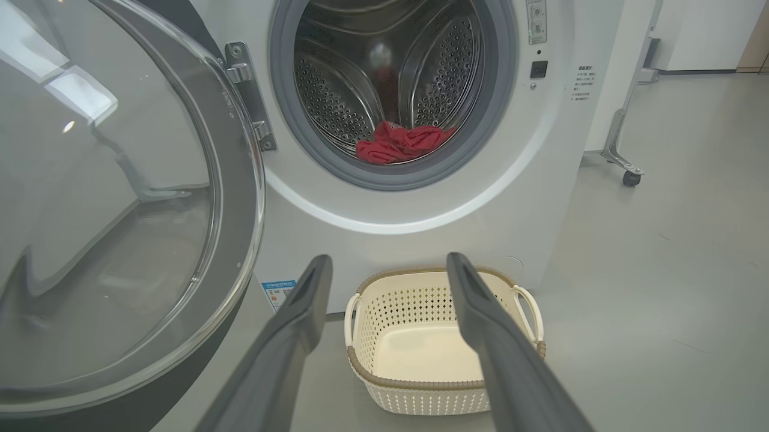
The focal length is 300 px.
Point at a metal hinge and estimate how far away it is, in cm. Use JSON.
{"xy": [241, 75], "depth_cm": 35.1}
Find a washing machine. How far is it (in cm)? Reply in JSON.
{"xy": [193, 108], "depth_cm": 25.7}
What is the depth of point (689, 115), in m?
1.573
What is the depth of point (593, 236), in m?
0.769
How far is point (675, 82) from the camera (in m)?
2.269
